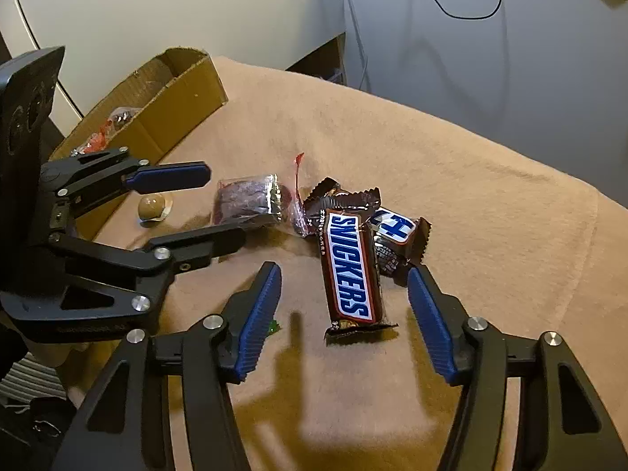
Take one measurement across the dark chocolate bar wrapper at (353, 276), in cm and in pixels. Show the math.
Physical size: about 7.3 cm
Edges: (343, 195), (361, 332)
Size in the image = sqrt((361 - 343)^2 + (332 - 195)^2) = 138 px
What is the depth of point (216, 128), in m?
0.258
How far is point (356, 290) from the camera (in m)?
0.127
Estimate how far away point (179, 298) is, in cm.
16.0
